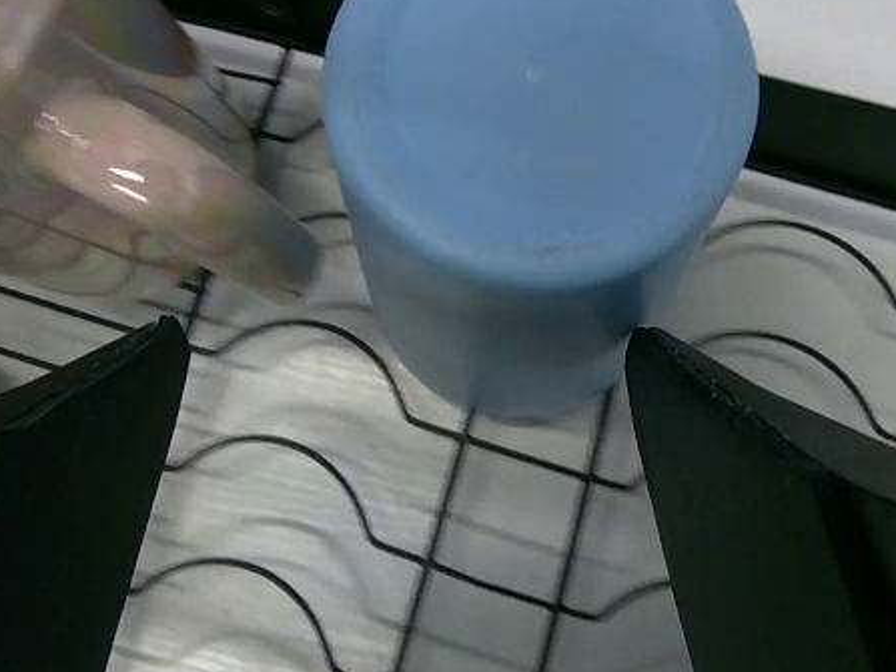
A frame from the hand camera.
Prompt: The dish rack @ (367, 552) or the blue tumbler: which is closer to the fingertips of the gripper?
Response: the blue tumbler

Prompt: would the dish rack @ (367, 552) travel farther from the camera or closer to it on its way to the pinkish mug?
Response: closer

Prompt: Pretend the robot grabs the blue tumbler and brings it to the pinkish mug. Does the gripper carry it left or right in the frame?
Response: left

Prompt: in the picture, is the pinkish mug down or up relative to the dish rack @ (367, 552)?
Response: up

